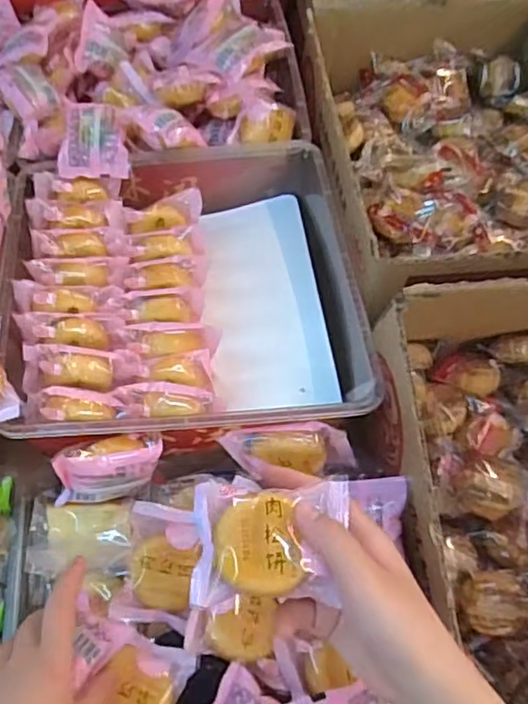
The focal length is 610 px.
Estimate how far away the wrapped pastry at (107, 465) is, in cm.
47.0
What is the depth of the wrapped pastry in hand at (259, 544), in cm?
34.3
